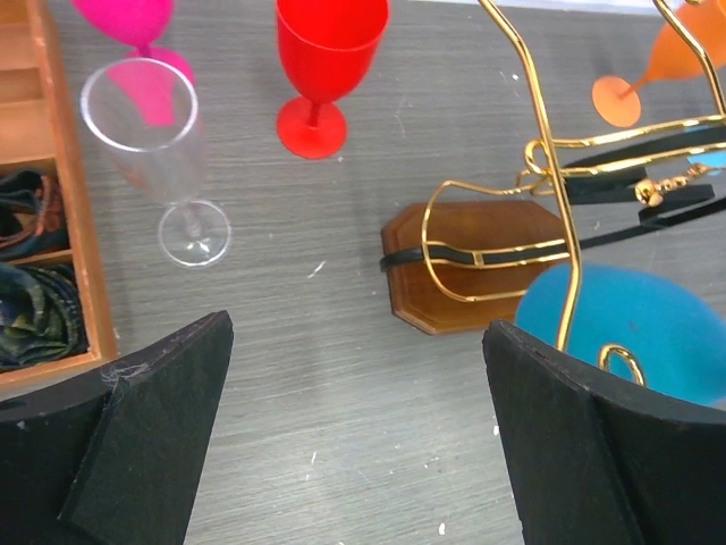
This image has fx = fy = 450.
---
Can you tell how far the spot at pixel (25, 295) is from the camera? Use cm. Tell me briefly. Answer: Close to 32 centimetres.
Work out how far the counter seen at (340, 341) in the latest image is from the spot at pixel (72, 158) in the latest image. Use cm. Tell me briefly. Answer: roughly 29 centimetres
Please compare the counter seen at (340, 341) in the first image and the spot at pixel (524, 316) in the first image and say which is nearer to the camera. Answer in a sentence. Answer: The spot at pixel (524, 316) in the first image is the nearer one.
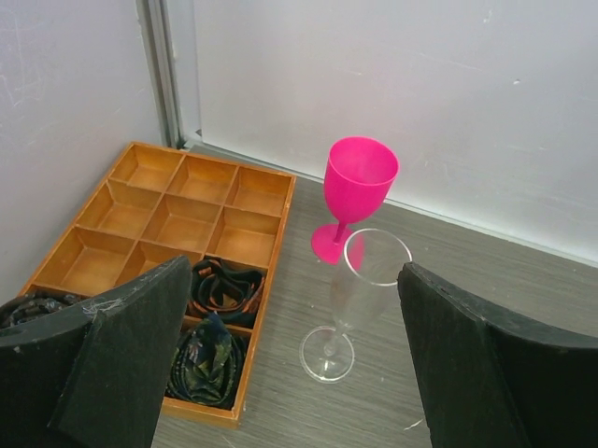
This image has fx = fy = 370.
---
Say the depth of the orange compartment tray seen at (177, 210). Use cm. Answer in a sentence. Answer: Its depth is about 53 centimetres.
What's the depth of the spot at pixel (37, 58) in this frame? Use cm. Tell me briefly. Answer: Around 37 centimetres.
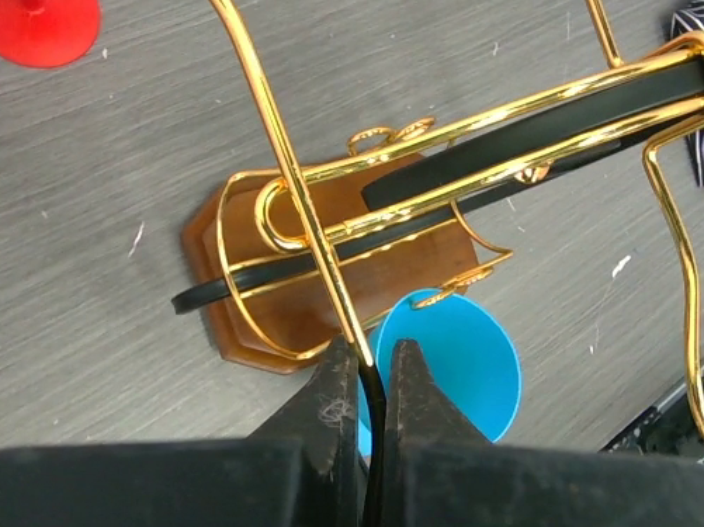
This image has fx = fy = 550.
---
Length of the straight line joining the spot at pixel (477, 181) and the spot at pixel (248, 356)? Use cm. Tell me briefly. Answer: Roughly 26 centimetres.
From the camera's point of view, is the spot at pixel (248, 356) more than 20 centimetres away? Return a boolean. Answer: True
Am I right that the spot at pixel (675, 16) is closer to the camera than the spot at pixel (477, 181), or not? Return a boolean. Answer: False
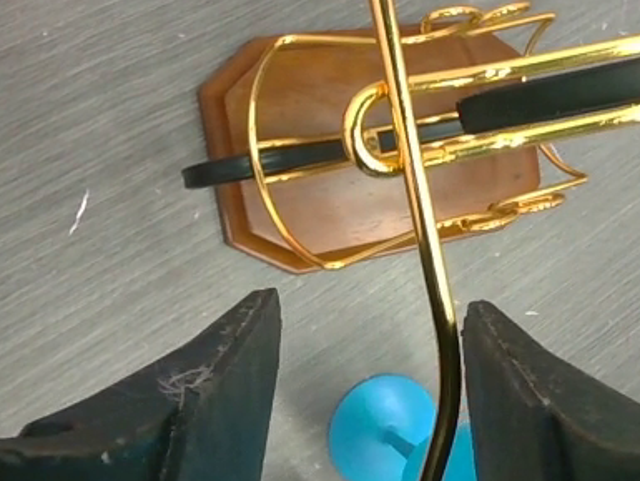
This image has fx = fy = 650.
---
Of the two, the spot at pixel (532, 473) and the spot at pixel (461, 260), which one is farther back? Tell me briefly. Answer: Looks like the spot at pixel (461, 260).
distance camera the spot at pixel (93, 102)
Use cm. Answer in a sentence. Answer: It's 36 centimetres away.
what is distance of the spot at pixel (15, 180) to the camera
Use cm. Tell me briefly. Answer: About 35 centimetres.
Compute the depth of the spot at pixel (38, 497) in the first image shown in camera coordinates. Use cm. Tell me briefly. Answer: About 6 centimetres.
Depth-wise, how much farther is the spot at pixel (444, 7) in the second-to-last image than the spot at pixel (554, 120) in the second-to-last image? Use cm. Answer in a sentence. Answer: It's 32 centimetres deeper.
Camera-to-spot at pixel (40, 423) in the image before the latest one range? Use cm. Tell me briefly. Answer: Depth: 35 centimetres.
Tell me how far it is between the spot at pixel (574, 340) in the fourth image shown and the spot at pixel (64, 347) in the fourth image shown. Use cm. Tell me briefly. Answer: About 33 centimetres apart.
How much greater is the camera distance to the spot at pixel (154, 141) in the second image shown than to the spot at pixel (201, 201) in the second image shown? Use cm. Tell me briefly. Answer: Just about 13 centimetres.
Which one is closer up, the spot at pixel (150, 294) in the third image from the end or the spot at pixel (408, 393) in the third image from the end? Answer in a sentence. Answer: The spot at pixel (150, 294) in the third image from the end is closest.
